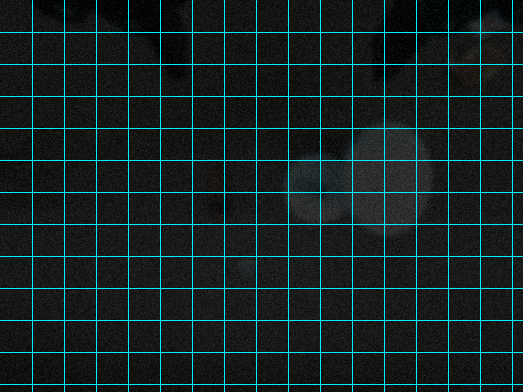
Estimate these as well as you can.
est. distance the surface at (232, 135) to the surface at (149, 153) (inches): 5.9
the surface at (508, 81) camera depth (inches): 22.6
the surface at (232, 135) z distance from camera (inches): 22.2
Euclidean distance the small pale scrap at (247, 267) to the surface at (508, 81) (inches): 22.9
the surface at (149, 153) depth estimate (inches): 22.0
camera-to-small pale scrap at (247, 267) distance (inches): 21.5
